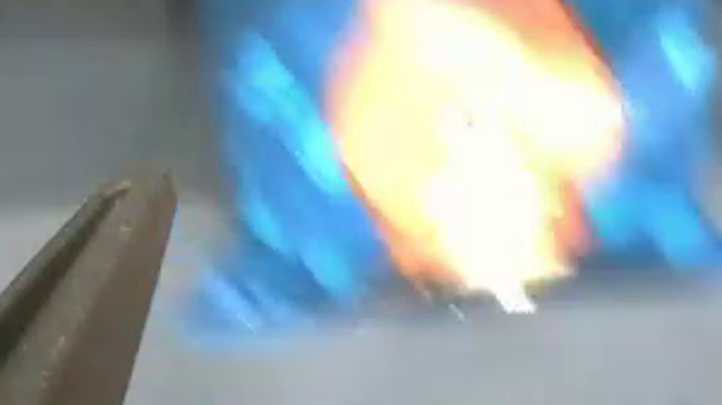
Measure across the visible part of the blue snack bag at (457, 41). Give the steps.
Actual size ~ 16.5 cm
Endpoints: (216, 55), (698, 29)
Apparent size = sqrt((698 - 216)**2 + (55 - 29)**2) = 483 px
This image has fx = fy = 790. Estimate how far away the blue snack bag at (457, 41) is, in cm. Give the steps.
Depth = focal length * actual size / apparent size = 790 * 16.5 / 483 = 27.0 cm
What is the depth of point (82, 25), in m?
0.456
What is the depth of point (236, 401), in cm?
26.7
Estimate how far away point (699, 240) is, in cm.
29.5
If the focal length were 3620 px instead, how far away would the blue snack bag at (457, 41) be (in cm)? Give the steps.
Depth = focal length * actual size / apparent size = 3620 * 16.5 / 483 = 123.7 cm
